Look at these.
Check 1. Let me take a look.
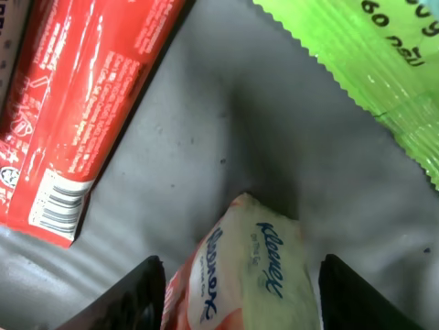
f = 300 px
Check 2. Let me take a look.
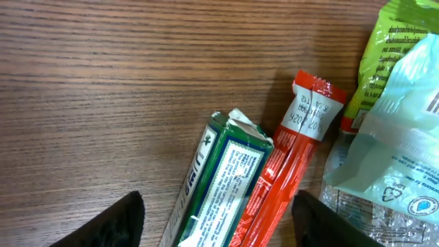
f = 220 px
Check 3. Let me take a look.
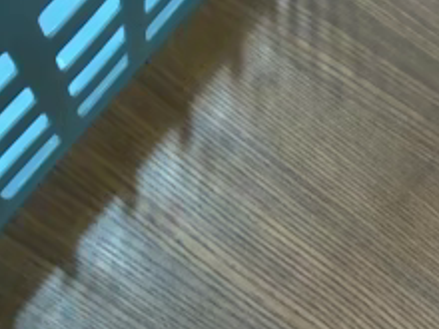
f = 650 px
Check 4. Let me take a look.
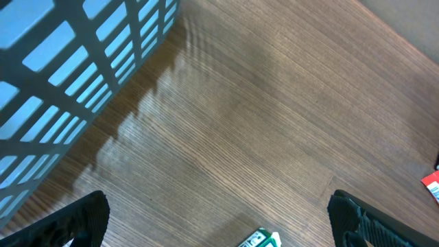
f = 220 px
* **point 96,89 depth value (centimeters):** 18.0
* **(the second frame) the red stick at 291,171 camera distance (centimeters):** 12.6
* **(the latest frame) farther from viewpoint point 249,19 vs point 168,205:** point 249,19
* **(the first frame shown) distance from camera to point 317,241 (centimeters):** 10.7
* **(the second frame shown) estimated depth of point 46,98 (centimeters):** 11.1
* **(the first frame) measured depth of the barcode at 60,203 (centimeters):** 10.5
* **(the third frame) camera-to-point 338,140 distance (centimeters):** 29.0
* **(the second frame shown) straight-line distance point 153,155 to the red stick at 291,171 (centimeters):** 7.9
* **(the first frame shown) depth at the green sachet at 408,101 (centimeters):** 7.0
